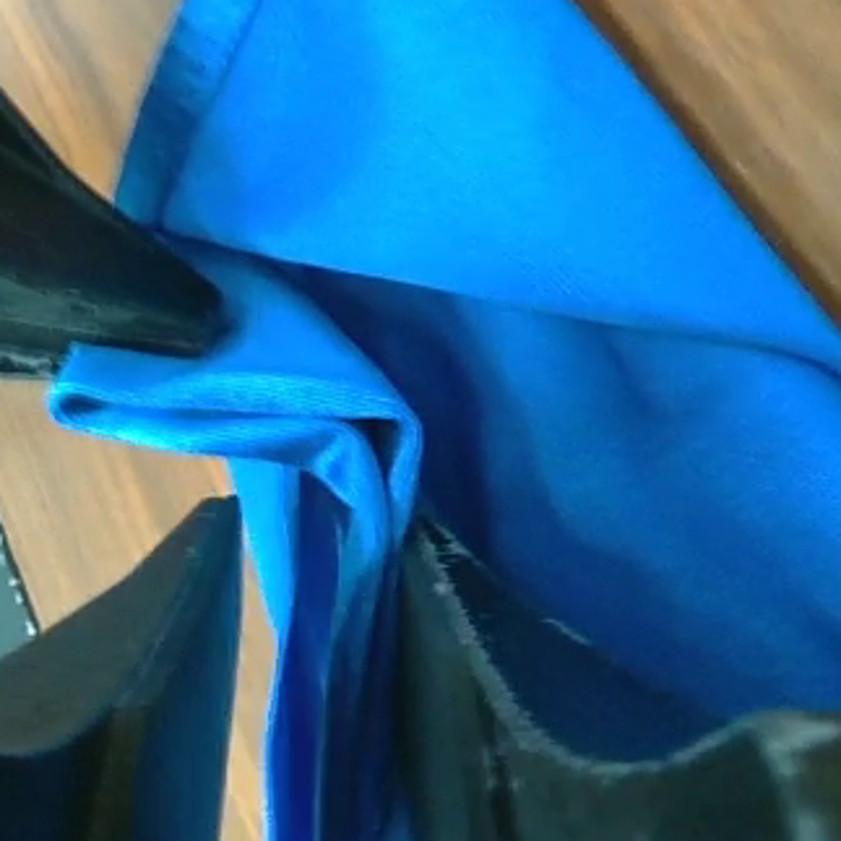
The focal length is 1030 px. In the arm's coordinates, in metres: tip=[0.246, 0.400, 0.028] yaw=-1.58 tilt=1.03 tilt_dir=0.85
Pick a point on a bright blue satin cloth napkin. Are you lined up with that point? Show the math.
Bright blue satin cloth napkin: pixel (743, 522)
Where the gripper would land if lowered straight down: (310, 517)
Offset right in the image ≈ 0.061 m
Offset up in the image ≈ 0.017 m
Image right, in the arm's axes = (cos(yaw), sin(yaw)) = (cos(-1.58), sin(-1.58)) = (-0.009, -1.000)
Image up, in the arm's axes = (-sin(yaw), cos(yaw)) = (1.000, -0.009)
Move = offset right × image right + offset up × image up = 0.061 × (-0.009, -1.000) + 0.017 × (1.000, -0.009) = (0.016, -0.061) m
Target = tip + move = (0.246, 0.400) + (0.016, -0.061) = (0.262, 0.339) m
Length of the move = √(0.016² + (-0.061)²) = 0.063 m
Lined up (within 0.02 m)? 0.063 ≥ 0.02, so no
